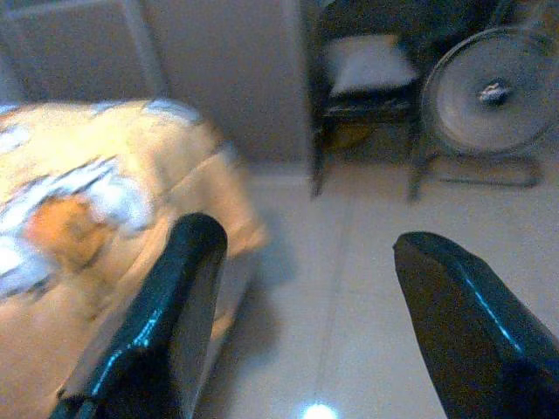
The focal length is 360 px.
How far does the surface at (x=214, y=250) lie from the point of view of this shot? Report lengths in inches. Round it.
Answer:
About 3 inches.
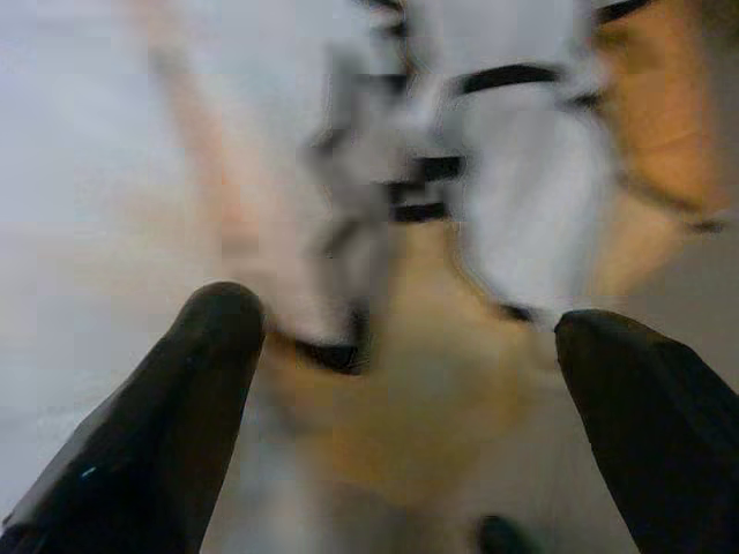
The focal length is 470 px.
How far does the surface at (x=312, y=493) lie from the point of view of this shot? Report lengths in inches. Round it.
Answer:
About 5 inches.
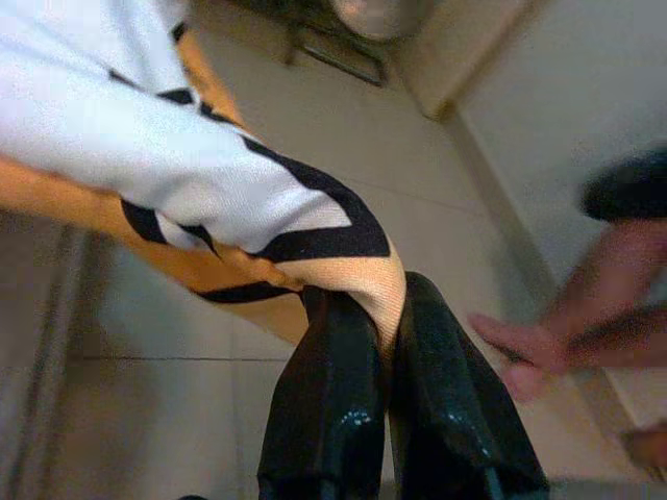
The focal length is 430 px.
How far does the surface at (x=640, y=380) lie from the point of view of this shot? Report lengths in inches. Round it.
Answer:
About 39 inches.
